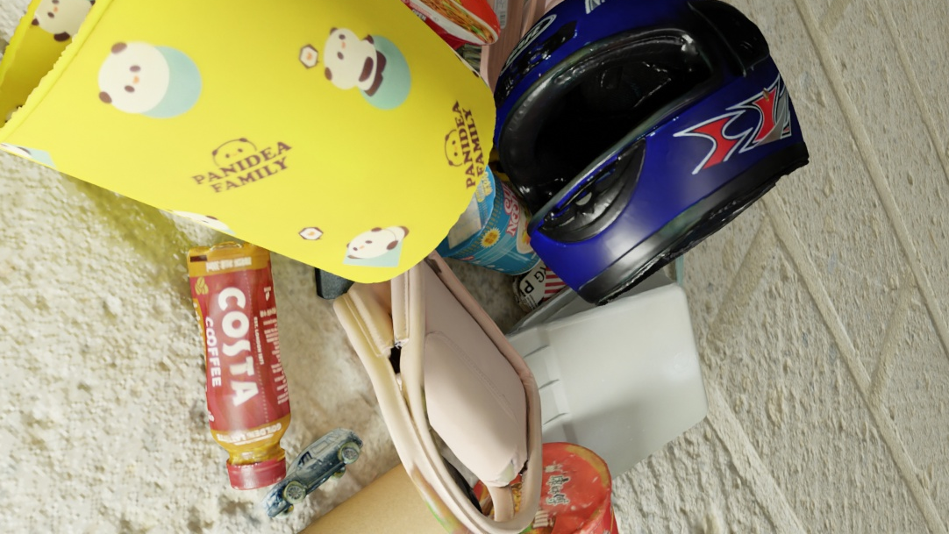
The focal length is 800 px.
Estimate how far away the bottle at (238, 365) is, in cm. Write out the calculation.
Edges: (226, 241), (260, 488)
True size: about 18.1 cm
Apparent size = sqrt((260 - 226)^2 + (488 - 241)^2) = 249 px
Distance = focal length * true size / apparent size = 800 * 18.1 / 249 = 58.2 cm
